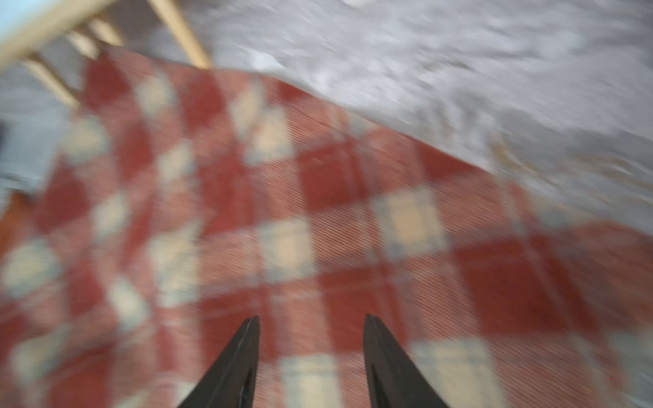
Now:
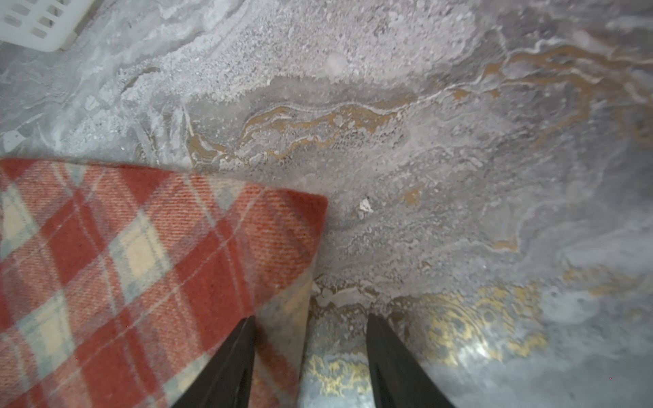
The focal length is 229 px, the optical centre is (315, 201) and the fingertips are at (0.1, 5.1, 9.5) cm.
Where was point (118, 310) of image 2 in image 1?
[375, 261]
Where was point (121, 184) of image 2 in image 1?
[413, 155]
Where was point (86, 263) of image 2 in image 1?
[339, 204]
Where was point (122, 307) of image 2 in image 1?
[380, 260]
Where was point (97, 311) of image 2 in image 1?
[348, 251]
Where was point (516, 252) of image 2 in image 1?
out of view
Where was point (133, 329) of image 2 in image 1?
[393, 284]
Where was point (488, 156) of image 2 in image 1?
out of view
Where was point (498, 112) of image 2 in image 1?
out of view
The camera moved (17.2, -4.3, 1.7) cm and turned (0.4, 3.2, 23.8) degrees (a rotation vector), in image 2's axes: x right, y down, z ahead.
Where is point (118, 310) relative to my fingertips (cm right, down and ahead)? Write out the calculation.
In image 1: (375, 261)
Lens distortion: small
Corrected for the turn = (375, 261) rotated by (-0.4, -3.2, -23.8) degrees = (381, 235)
Disparity in x = 381 - 118 = 263 px
Pixels from centre = 381 - 315 = 66 px
Depth = (focal length * move right - pixels from centre * move ahead) / disparity = (229 * 17.2 - 66 * 1.7) / 263 = (3938.8 - 112.2) / 263 = 3826.6 / 263 = 14.5 cm
Right of the camera ~ -12.5 cm
Down from the camera ~ 6.5 cm
From the fingertips = (right, down, depth) - fingertips = (-12.5, 6.5, 14.5) - (0.1, 5.1, 9.5) = (-12.6, 1.4, 5.0) cm
Between the fingers? no
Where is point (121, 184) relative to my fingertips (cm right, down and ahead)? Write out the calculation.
In image 1: (413, 155)
Lens distortion: small
Corrected for the turn = (413, 155) rotated by (-0.4, -3.2, -23.8) degrees = (373, 125)
Disparity in x = 373 - 121 = 252 px
Pixels from centre = 373 - 315 = 58 px
Depth = (focal length * move right - pixels from centre * move ahead) / disparity = (229 * 17.2 - 58 * 1.7) / 252 = (3938.8 - 98.6) / 252 = 3840.2 / 252 = 15.2 cm
Right of the camera = (x - centre x) * depth / focal length = (121 - 315) * 15.2 / 229 = -12.9 cm
Down from the camera = (y - centre y) * depth / focal length = (184 - 201) * 15.2 / 229 = -1.1 cm
From the fingertips = (right, down, depth) - fingertips = (-12.9, -1.1, 15.2) - (0.1, 5.1, 9.5) = (-13.0, -6.2, 5.7) cm
Between the fingers? no
